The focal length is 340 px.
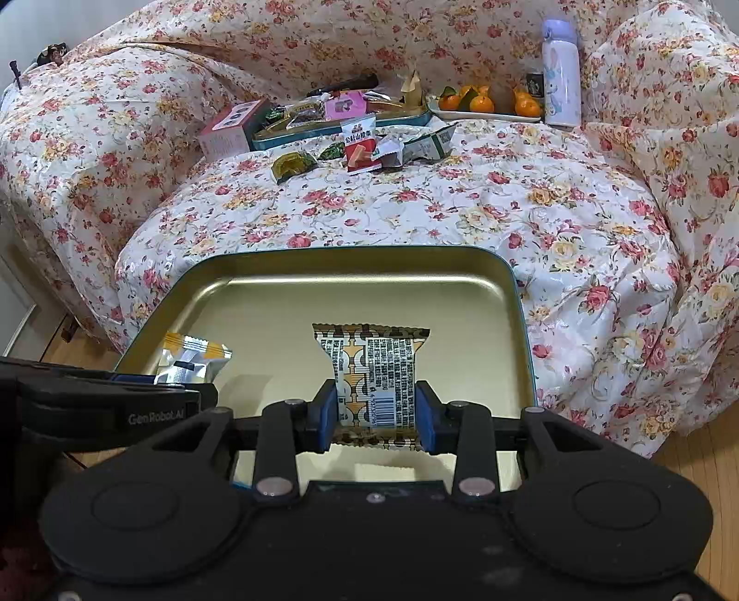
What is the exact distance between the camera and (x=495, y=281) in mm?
269

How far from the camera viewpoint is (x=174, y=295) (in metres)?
0.291

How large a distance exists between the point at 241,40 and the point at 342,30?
0.652ft

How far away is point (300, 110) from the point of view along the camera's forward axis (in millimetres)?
484

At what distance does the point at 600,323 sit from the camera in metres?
0.227

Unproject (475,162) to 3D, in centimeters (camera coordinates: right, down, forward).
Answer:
(11.7, -16.9, 38.0)

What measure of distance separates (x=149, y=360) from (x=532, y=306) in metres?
0.331

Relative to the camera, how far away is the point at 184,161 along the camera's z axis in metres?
0.540

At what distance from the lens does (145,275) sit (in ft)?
1.162

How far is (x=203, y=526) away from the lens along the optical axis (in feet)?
0.135

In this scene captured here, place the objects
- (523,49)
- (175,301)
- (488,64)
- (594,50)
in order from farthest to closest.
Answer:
(488,64) → (523,49) → (594,50) → (175,301)

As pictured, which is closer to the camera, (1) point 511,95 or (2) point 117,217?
(2) point 117,217

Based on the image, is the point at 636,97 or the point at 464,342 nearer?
the point at 464,342

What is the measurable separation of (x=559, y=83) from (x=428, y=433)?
0.556 metres

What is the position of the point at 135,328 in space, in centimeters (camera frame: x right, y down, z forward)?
(-32.4, 3.2, 37.7)

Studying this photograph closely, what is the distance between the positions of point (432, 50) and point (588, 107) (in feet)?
0.968

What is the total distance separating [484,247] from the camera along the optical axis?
0.276 metres

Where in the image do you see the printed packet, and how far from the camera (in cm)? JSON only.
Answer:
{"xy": [372, 370], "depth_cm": 13.6}
